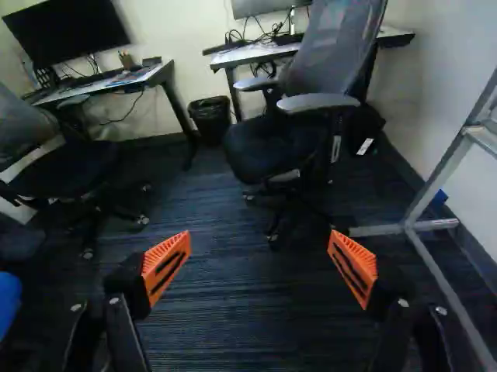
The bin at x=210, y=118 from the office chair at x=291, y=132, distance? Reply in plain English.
distance from the bin at x=210, y=118 to the office chair at x=291, y=132 is roughly 1093 mm
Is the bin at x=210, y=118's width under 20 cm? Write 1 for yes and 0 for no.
0
